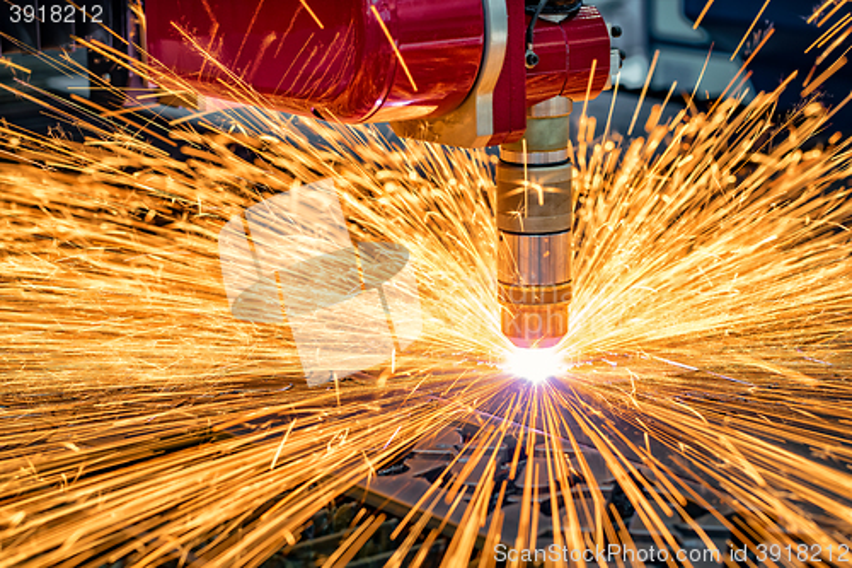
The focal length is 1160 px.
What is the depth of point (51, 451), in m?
0.876
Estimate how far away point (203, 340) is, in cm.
109.2
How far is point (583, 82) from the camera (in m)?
0.821
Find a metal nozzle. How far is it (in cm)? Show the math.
Position in the image: (535, 229)
Edges: (530, 347), (541, 103)
Span in the image = √((541 - 530)² + (347 - 103)²) = 244 px
Physical span ≈ 18.3 cm
Distance from the camera = focal length · physical span / span in the image = 1160 · 18.3 / 244 = 87.0 cm
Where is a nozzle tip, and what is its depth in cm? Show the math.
Position in the image: (534, 324)
Edges: (501, 324), (566, 324)
Span in the image = 566 - 501 = 65 px
Physical span ≈ 5.1 cm
Distance from the camera = focal length · physical span / span in the image = 1160 · 5.1 / 65 = 91.0 cm
